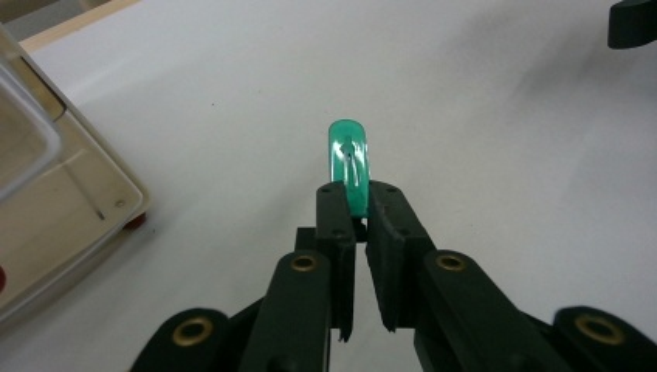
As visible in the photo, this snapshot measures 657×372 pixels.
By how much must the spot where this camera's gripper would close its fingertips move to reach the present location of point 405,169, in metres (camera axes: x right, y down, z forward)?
(0.035, -0.017, 0.083)

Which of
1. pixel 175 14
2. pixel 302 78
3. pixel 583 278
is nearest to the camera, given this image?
pixel 583 278

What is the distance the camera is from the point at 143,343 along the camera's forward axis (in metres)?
0.150

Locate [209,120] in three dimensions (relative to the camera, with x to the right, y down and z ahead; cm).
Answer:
(-8.4, -4.7, 23.8)

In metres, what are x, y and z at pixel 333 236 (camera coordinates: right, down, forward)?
(0.001, 0.011, 0.077)

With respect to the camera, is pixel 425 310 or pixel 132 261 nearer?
pixel 425 310

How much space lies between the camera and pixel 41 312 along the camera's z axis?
16.3 centimetres

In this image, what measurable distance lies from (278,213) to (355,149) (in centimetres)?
8.1

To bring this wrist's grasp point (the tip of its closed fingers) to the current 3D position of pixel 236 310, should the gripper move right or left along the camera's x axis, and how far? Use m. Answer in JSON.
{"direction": "left", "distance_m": 0.052}

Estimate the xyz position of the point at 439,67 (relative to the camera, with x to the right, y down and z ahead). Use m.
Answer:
(0.083, -0.089, 0.251)

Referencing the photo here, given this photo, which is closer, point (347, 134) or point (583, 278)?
point (347, 134)

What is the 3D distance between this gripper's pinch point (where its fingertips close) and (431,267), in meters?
0.048

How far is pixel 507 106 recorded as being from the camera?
0.722 feet

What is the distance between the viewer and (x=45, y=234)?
164mm

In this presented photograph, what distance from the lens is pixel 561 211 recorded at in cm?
17.2

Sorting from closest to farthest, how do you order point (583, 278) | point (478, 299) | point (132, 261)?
point (478, 299), point (583, 278), point (132, 261)

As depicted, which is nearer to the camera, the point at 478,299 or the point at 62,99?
the point at 478,299

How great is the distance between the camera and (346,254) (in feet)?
0.249

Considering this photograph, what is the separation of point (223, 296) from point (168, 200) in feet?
0.240

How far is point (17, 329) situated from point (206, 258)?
91mm

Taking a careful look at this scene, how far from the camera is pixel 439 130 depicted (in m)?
0.213

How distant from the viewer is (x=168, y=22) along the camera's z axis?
1.103 feet

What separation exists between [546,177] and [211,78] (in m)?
0.244

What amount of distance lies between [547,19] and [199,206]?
1.008ft

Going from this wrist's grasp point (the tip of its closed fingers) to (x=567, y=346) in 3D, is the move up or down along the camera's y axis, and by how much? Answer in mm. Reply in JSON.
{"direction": "down", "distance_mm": 18}

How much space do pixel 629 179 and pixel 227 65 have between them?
11.10 inches

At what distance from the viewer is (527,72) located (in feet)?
0.781
